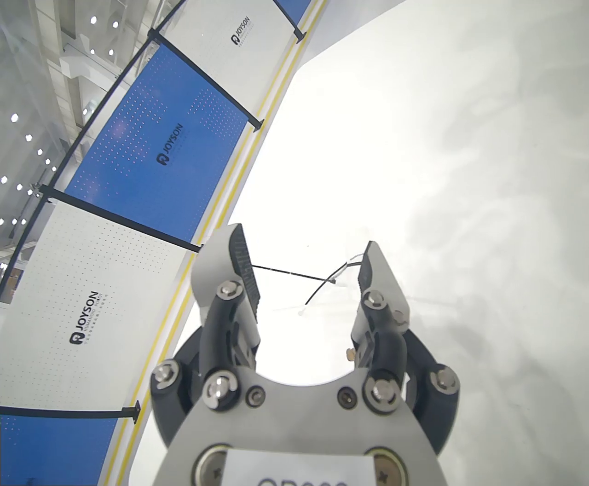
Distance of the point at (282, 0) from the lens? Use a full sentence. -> The depth at the point at (282, 0) is 2.37 m.
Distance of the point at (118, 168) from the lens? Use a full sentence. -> The depth at the point at (118, 168) is 1.52 m.
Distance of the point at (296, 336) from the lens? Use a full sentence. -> The depth at the point at (296, 336) is 0.24 m.
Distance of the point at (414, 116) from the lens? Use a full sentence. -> The depth at the point at (414, 116) is 0.25 m.
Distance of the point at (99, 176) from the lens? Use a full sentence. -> The depth at the point at (99, 176) is 1.44 m.
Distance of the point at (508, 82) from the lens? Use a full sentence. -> The depth at the point at (508, 82) is 0.19 m.
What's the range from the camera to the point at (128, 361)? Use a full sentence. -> The z-distance from the camera to the point at (128, 361) is 1.39 m.
